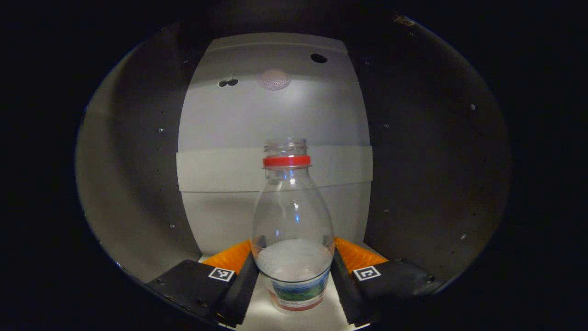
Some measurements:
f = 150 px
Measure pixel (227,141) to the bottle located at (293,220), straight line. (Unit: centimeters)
17.3 cm.
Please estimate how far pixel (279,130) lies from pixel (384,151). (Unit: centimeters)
16.8 cm.
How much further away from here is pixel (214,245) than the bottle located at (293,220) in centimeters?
11.9 cm.
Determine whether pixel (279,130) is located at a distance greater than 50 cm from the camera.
No.
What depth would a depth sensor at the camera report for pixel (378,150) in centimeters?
21.4 cm.
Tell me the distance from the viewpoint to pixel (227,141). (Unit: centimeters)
20.1 cm.
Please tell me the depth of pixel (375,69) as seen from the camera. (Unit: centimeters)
17.4 cm.
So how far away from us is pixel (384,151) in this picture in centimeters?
20.1 cm.
